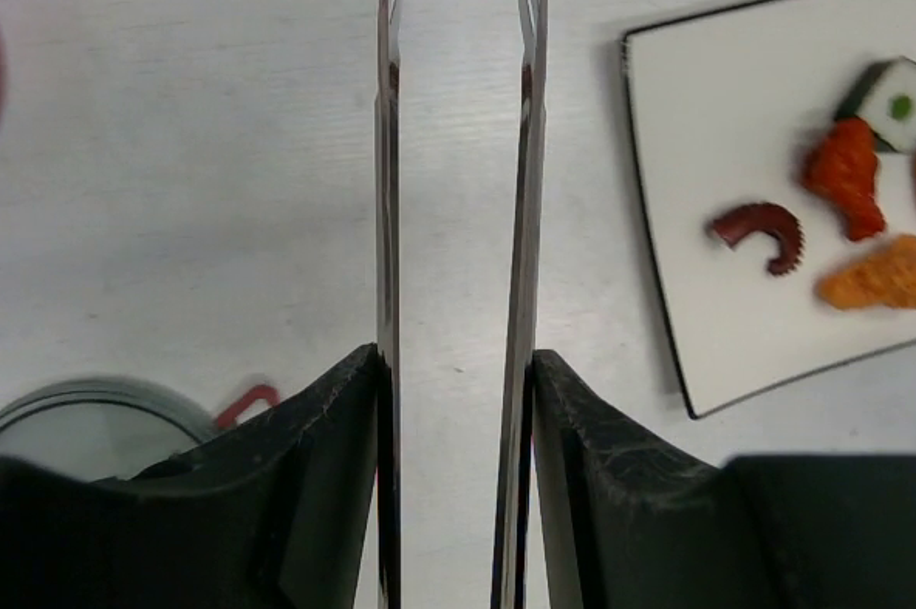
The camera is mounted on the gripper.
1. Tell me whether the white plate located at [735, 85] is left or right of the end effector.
From the hand's current position, the white plate located at [735, 85] is to the right.
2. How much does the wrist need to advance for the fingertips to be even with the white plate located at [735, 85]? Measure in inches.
The axial distance from the jaws to the white plate located at [735, 85] is 8.7 in.
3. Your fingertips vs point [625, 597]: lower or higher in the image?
In the image, the fingertips appear higher than point [625, 597].
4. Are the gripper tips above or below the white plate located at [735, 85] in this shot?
In the shot, the gripper tips are below the white plate located at [735, 85].
